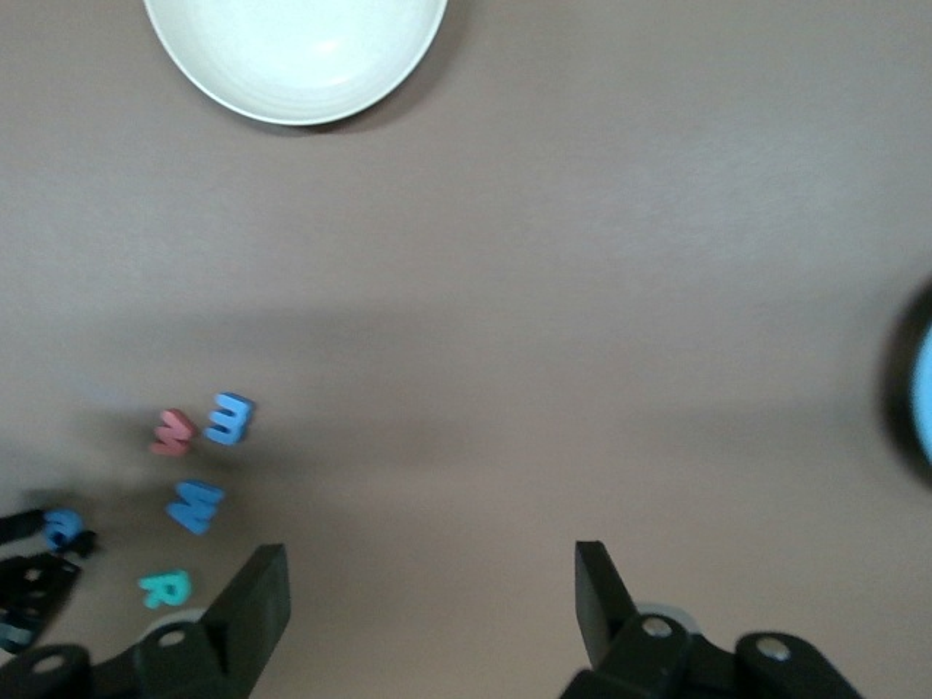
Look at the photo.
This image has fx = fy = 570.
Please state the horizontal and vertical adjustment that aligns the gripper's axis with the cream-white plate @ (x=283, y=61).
left by 11.2 cm, then up by 22.8 cm
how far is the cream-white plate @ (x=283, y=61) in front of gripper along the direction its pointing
24.0 cm
